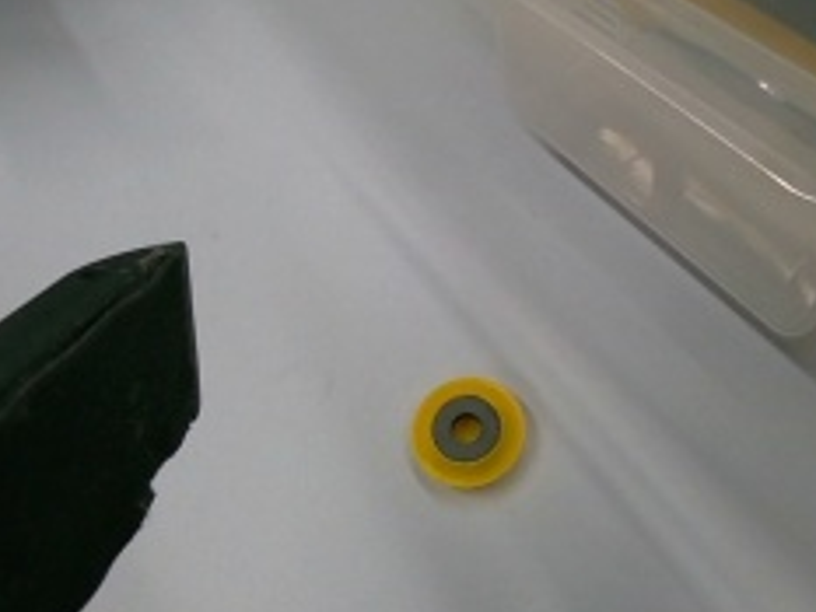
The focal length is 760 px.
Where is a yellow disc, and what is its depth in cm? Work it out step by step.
Position in the image: (471, 417)
Endpoints: (415, 433), (523, 433)
Apparent size = 523 - 415 = 108 px
True size ≈ 2.9 cm
Depth = focal length * true size / apparent size = 760 * 2.9 / 108 = 20.4 cm
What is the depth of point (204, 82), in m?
0.300
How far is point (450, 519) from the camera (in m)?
0.191
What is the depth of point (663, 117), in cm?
17.3
